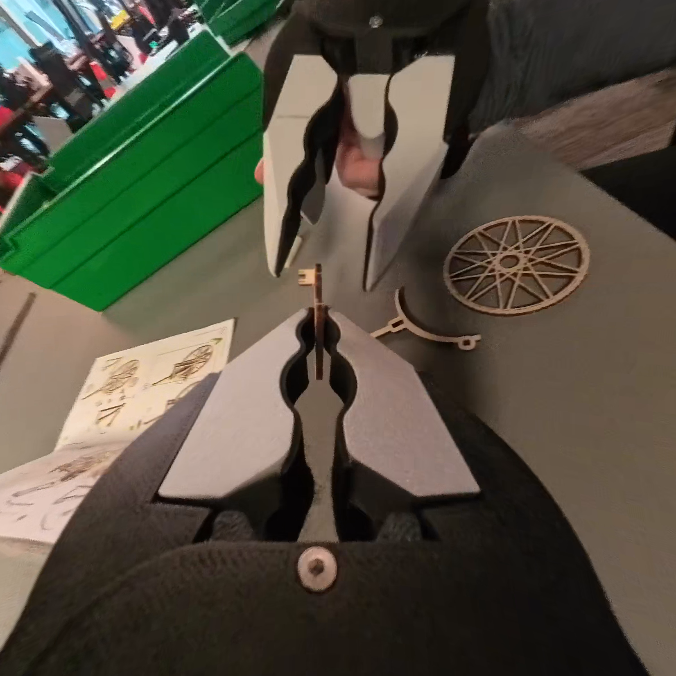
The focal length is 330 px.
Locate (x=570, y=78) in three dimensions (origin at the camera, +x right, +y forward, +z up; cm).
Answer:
(14.0, 21.2, 15.7)

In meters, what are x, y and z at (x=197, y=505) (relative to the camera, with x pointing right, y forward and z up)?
(-0.027, 0.061, -0.032)

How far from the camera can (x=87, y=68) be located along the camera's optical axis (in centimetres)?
360.8

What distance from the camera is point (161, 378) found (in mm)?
247

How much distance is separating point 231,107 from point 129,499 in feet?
1.009

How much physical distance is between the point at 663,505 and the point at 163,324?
324mm

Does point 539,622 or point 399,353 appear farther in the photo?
point 399,353

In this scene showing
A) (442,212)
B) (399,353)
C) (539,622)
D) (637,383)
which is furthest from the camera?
(442,212)

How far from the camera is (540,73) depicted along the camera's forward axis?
0.207m

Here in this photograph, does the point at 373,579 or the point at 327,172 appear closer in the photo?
the point at 373,579

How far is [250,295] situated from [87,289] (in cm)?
19.6

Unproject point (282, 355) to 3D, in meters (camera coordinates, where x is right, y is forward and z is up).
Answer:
(-0.018, 0.101, -0.006)

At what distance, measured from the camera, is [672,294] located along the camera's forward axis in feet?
0.481

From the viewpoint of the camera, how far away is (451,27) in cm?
14.4

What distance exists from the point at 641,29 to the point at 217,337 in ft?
1.040

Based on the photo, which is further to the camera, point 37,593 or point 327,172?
point 327,172

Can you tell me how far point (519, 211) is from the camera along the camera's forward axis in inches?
7.86

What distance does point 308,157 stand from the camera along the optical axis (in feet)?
0.465

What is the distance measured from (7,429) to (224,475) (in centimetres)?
38.5

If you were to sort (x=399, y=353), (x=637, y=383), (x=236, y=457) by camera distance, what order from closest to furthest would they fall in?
(x=236, y=457), (x=637, y=383), (x=399, y=353)

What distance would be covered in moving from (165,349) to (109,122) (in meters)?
0.334

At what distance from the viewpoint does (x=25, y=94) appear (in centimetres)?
300.1

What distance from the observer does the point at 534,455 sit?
0.135 metres
